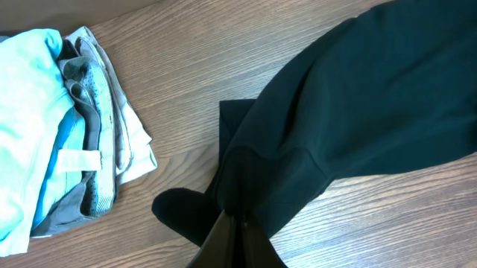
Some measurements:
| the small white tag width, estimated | 2.5 cm |
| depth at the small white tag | 29.7 cm |
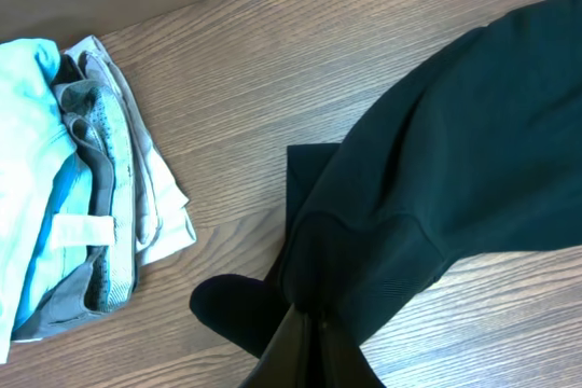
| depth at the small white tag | 29.5 cm |
